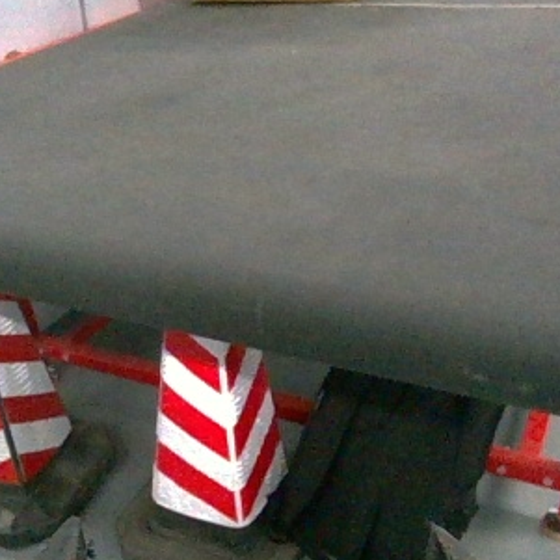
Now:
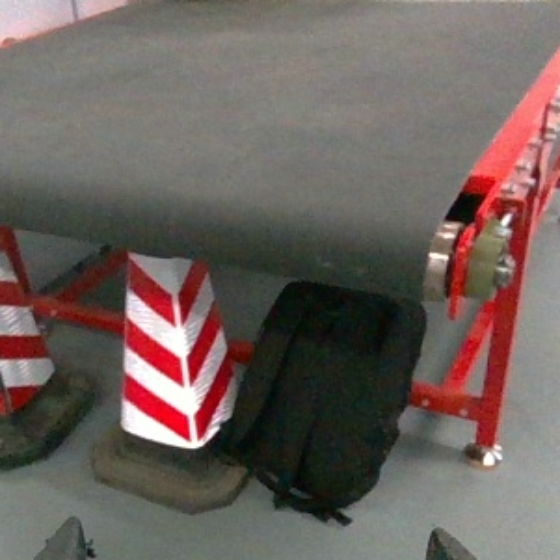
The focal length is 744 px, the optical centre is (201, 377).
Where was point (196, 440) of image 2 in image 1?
[242, 518]
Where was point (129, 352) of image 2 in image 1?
[164, 419]
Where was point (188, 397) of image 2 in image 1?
[234, 471]
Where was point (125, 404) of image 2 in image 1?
[158, 475]
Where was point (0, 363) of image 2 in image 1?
[12, 428]
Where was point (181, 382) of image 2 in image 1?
[226, 455]
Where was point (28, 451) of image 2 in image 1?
[46, 526]
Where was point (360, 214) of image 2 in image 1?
[523, 310]
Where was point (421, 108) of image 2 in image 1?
[541, 148]
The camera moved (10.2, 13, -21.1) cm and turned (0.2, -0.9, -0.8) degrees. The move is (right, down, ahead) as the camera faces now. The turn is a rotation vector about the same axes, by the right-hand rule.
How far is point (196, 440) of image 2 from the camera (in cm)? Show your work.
Match in image 1: (242, 518)
Lens distortion: small
Without the rotation = (242, 518) rotated by (-0.2, 0.9, 0.8) degrees = (252, 521)
Disparity in y = 521 - 440 = 81 px
Pixels from centre = 521 - 377 = 144 px
Depth = (focal length × move down - pixels from centre × move ahead) / disparity = (744 × 13 - 144 × (-21.1)) / 81 = (9672 - (-3038.4)) / 81 = 12710.4 / 81 = 156.9 cm
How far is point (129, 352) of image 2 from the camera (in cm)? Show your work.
Match in image 1: (164, 419)
Lens distortion: small
Without the rotation = (164, 419) rotated by (-0.2, 0.9, 0.8) degrees = (175, 421)
Disparity in y = 421 - 352 = 69 px
Pixels from centre = 421 - 377 = 44 px
Depth = (focal length × move down - pixels from centre × move ahead) / disparity = (744 × 13 - 44 × (-21.1)) / 69 = (9672 - (-928.4)) / 69 = 10600.4 / 69 = 153.6 cm
